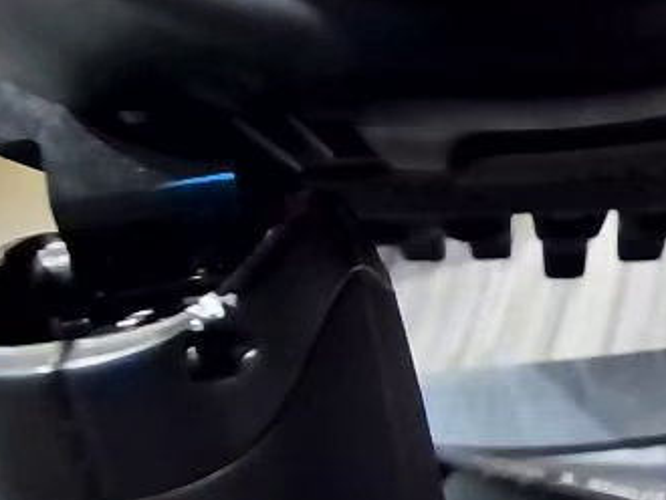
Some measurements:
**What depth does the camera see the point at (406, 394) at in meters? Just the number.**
0.064

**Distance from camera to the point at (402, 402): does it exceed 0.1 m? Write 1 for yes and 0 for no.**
0

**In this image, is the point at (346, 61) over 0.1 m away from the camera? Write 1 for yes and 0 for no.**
0

